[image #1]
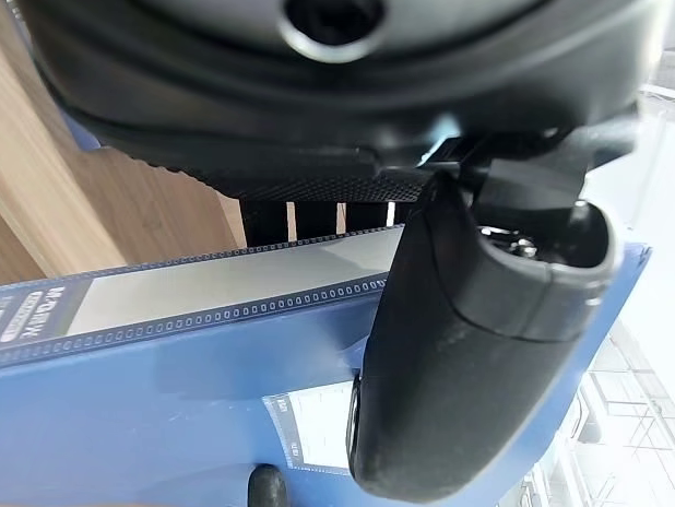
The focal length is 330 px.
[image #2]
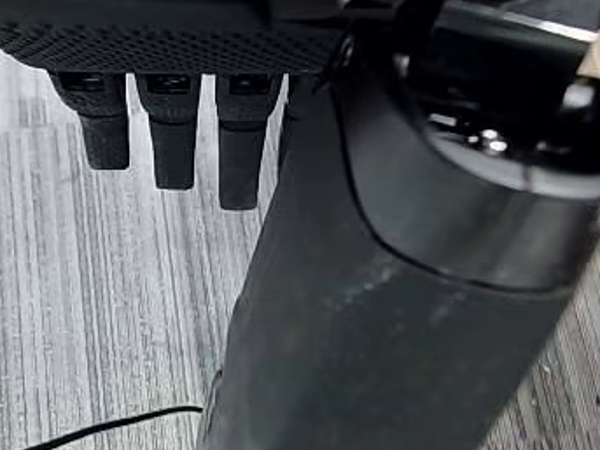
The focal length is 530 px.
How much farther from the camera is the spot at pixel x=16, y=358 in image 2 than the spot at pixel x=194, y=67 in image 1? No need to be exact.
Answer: 57 cm
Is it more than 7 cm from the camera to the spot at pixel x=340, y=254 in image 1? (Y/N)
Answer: Y
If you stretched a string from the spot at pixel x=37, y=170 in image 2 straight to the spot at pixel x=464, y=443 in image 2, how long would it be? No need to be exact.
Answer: 69 cm
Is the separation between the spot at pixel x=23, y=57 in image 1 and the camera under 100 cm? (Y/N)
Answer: Y
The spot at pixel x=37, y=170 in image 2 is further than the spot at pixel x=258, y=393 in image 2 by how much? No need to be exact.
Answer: 58 cm
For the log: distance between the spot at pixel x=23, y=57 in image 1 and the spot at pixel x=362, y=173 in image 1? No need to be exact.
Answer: 55 cm
